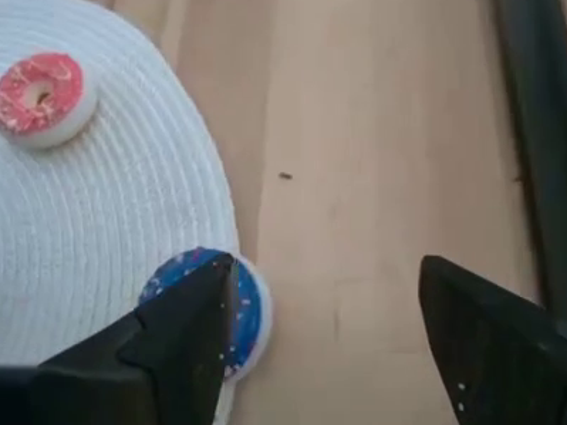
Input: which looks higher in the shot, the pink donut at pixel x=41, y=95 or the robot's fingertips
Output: The pink donut at pixel x=41, y=95.
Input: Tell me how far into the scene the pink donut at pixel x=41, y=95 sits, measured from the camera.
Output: 20.5 cm.
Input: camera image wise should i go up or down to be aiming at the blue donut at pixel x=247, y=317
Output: Down.
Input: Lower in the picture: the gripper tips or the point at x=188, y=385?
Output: The point at x=188, y=385.
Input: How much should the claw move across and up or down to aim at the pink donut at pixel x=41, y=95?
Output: Left by 11.8 cm, up by 3.2 cm.
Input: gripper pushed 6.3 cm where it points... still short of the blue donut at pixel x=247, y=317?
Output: No.
